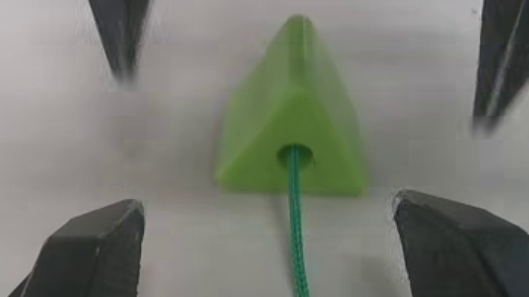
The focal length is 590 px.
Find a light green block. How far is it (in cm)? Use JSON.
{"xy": [293, 103], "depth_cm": 11.2}
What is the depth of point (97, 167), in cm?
13.5
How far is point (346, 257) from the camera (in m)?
0.115
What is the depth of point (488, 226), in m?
0.074
